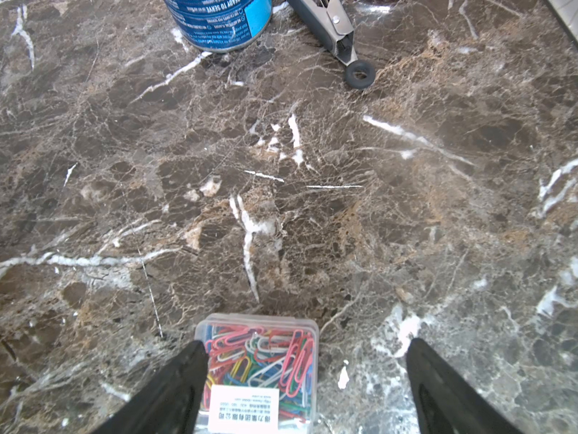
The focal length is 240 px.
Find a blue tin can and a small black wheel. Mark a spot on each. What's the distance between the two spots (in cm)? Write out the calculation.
Blue tin can: pixel (220, 26), depth ≈ 18.2 cm
Small black wheel: pixel (359, 73), depth ≈ 19.2 cm
Gap in the image plane ≈ 11.1 cm
Depth gap = 19.2 − 18.2 = 1.0 cm
Total distance = √(gap in the image plane² + depth gap²) = √(11.1² + 1.0²) = 11.1 cm
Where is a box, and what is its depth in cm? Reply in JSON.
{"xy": [258, 396], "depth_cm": 12.4}
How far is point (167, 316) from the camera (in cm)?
15.8
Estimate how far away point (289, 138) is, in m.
0.183
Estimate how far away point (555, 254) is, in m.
0.159
